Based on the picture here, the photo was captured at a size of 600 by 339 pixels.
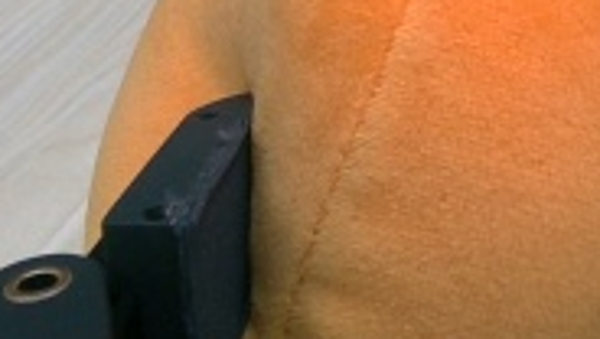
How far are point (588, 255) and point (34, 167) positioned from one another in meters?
0.182

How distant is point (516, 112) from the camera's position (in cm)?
7.0

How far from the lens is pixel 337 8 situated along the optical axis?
73 millimetres

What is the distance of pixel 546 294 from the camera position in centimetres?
7.1

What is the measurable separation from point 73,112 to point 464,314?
18.5 cm

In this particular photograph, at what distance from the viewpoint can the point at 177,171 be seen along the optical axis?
0.248 ft

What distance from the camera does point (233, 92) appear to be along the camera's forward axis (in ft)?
0.300

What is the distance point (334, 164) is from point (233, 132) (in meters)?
0.014

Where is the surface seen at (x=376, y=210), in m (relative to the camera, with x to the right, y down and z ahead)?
(0.008, 0.004, 0.072)

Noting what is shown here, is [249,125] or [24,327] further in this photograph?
[249,125]

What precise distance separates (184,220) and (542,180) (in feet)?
0.116

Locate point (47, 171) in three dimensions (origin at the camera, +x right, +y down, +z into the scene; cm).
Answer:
(-7.1, 0.0, 21.7)

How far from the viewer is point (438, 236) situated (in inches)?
2.80

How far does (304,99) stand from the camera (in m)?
0.076

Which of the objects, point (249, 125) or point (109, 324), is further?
point (249, 125)

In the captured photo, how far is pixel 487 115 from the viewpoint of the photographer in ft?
0.230

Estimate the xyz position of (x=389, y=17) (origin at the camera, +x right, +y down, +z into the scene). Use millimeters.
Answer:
(9, -16, 71)

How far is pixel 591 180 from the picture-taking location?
0.071 m

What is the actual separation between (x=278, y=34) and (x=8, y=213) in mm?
153
